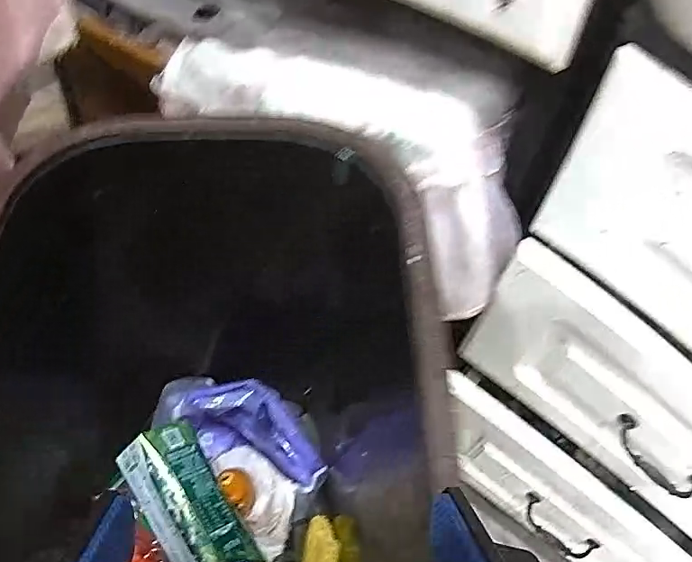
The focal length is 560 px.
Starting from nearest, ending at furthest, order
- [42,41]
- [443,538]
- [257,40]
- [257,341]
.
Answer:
[443,538]
[42,41]
[257,341]
[257,40]

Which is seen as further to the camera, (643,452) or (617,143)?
(643,452)

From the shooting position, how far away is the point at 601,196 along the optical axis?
1.142ft

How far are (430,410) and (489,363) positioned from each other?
13.14 inches

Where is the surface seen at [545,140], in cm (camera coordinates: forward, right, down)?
(37.3, 14.4, -10.4)

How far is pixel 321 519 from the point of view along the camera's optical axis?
0.379 m

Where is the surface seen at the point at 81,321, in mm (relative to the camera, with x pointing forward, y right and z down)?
(321, -166, 23)

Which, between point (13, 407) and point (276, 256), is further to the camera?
point (276, 256)

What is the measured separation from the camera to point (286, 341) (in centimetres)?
40.8

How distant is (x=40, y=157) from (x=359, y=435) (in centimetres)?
23.6

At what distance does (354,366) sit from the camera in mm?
330

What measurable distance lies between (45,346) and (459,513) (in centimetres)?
26.0

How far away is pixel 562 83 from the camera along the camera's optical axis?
0.338 m

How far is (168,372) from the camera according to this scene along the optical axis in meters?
0.428

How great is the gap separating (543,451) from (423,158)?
1.014 ft

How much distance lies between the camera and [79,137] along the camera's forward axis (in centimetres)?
25.7

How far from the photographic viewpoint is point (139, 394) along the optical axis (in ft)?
1.357

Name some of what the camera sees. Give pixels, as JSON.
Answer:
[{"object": "green drink carton", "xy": [194, 519]}]
